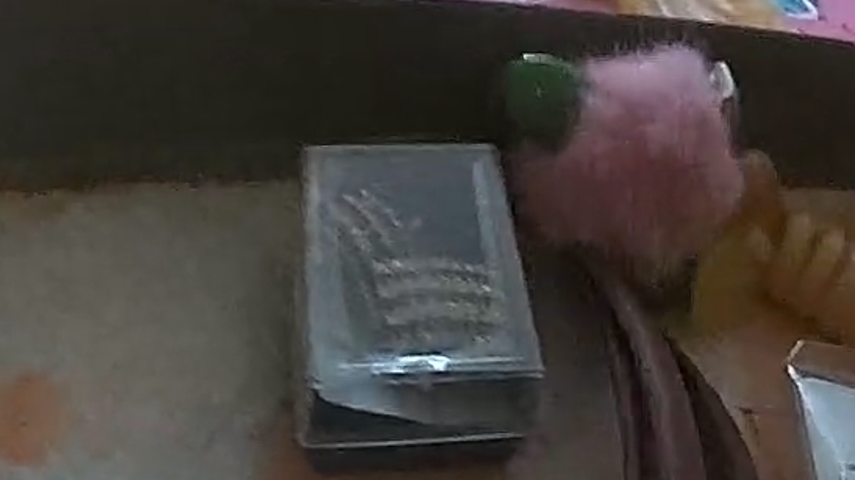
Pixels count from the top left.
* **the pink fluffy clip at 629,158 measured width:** 1.4 in
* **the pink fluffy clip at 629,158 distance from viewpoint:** 5.3 in
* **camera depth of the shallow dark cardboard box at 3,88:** 5.0 in
